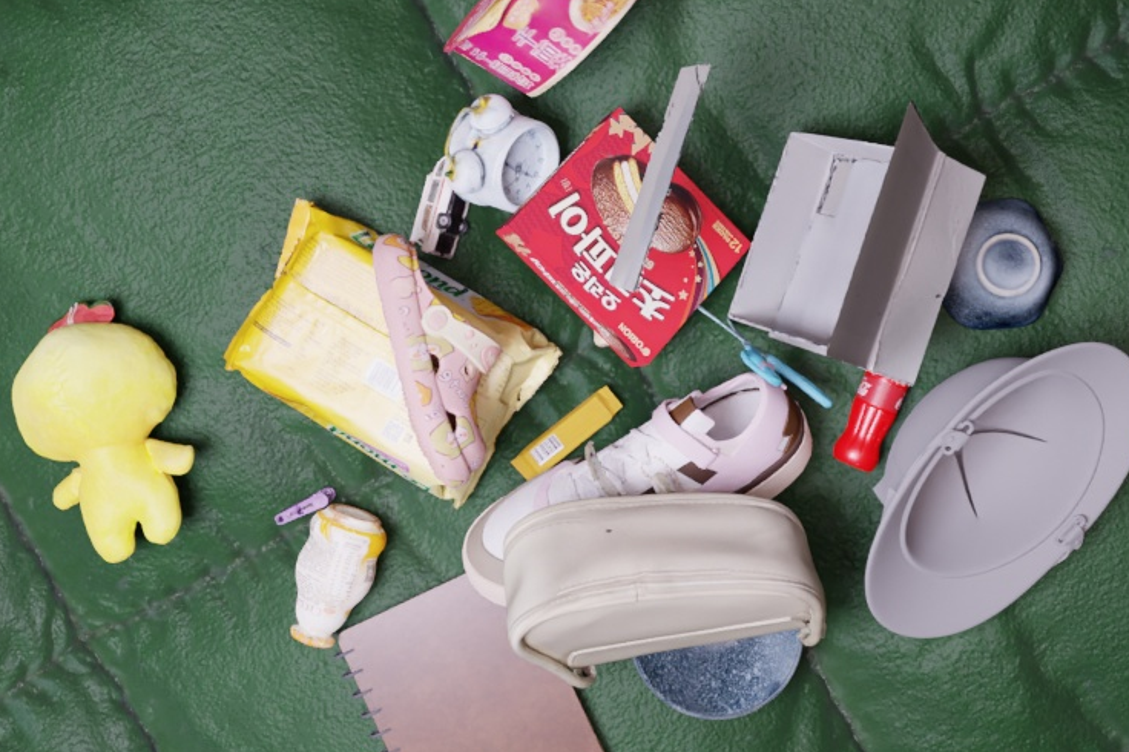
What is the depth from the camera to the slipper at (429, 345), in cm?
105.1
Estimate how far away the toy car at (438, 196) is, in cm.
114.6
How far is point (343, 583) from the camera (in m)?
1.098
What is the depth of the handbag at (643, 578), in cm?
103.3
